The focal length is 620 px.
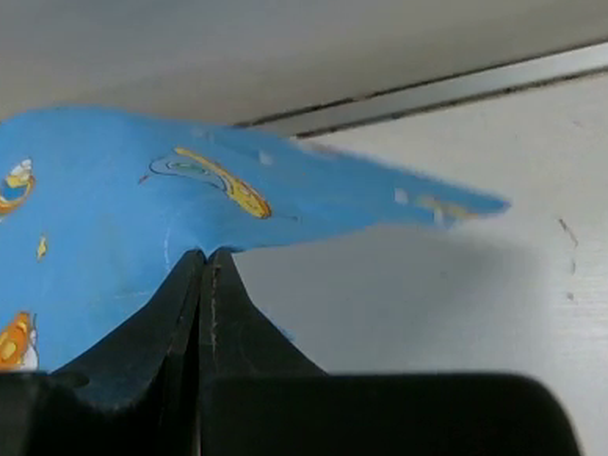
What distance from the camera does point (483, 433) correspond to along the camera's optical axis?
33mm

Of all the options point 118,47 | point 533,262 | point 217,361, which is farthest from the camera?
point 118,47

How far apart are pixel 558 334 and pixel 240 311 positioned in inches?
16.73

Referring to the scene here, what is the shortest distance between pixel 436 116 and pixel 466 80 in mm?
42

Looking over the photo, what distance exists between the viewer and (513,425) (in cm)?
3.4

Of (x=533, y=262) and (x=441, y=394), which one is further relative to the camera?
(x=533, y=262)

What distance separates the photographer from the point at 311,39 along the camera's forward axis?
0.522 metres

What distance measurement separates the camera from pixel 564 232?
19.31 inches

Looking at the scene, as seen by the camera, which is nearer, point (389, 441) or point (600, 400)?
point (389, 441)

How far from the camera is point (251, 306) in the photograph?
0.342 ft

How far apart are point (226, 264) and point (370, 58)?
0.454m

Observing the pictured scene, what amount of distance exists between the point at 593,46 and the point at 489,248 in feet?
0.610

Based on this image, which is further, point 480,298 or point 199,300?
point 480,298

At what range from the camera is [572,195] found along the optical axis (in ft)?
1.624

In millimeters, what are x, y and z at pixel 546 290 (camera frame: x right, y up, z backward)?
(178, -46, -487)

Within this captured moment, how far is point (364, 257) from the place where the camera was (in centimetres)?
55.9

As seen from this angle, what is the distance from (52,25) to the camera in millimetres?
500

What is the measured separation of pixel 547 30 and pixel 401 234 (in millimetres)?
201

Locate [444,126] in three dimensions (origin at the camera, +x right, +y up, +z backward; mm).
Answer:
(122, 90, -557)

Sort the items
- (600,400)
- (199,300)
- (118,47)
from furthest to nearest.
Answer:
(118,47), (600,400), (199,300)

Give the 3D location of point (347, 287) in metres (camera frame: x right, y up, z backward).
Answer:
(0.036, -0.052, -0.558)

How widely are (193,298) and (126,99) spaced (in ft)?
1.842

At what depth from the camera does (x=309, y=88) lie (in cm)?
59.8
